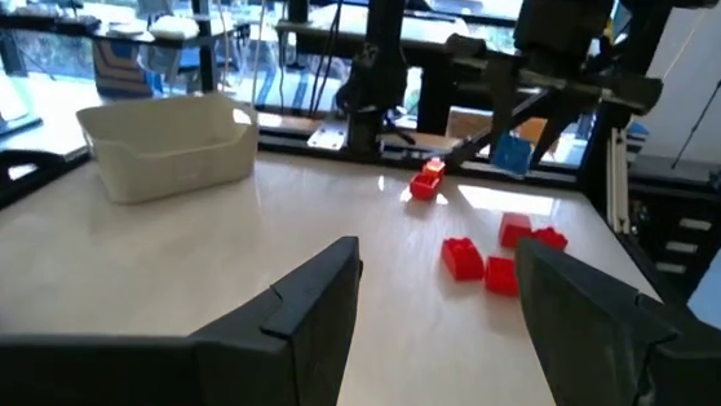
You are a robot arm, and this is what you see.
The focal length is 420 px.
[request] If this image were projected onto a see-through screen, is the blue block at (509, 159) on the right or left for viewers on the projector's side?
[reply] right
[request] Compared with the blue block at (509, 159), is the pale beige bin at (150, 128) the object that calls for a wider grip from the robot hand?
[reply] yes
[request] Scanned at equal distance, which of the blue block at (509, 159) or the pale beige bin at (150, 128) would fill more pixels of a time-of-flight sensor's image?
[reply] the pale beige bin
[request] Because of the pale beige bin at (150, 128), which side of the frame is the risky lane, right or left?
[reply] left
